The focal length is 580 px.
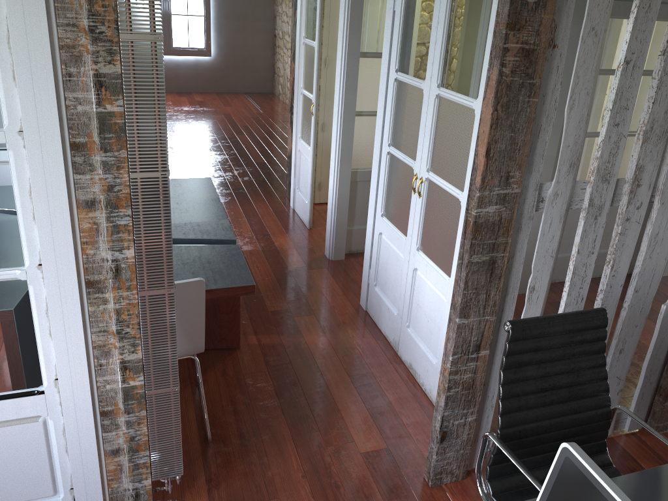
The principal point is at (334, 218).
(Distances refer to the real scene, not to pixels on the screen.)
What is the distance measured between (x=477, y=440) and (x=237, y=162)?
16.6 ft

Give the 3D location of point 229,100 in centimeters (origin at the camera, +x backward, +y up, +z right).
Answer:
(-1061, 217, -191)

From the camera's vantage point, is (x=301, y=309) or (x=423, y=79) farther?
(x=301, y=309)

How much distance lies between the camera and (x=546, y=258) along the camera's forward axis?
7.66ft

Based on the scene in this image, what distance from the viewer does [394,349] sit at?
139 inches

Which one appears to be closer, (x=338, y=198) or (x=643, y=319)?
(x=643, y=319)

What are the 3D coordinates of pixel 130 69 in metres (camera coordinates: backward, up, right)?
(-1.61, 0.42, -0.57)

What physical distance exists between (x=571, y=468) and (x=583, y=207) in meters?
1.39

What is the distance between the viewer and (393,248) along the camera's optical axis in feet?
11.5

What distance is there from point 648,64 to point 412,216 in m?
3.25

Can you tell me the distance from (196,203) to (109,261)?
203 centimetres

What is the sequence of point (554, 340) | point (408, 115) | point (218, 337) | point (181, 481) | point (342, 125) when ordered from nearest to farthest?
point (554, 340), point (181, 481), point (408, 115), point (218, 337), point (342, 125)

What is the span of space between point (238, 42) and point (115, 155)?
9.92m

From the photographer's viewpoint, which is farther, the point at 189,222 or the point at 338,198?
the point at 338,198

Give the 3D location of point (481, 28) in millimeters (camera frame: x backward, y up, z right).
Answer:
(-2474, 813, 633)

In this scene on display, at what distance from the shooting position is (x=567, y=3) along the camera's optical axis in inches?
75.9

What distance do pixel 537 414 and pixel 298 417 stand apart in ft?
4.31

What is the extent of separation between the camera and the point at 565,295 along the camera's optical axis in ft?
8.05

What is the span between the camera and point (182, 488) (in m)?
2.49

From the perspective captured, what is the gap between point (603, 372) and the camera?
6.96ft

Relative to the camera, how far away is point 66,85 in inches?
62.6

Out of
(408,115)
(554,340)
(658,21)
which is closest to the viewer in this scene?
(554,340)

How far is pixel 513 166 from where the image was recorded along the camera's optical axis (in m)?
2.06
